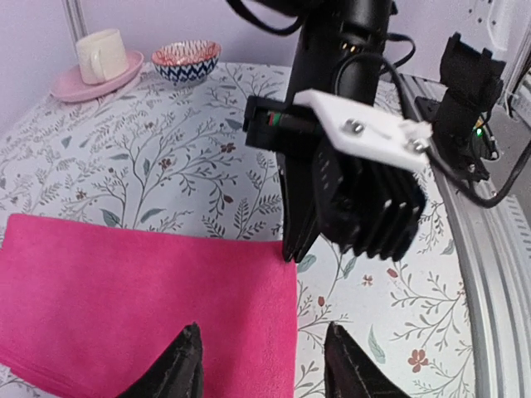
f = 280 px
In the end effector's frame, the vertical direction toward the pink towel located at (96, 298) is down.
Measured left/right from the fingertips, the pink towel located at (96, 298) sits 13.3cm to the left.
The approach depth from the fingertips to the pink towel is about 7.2cm.
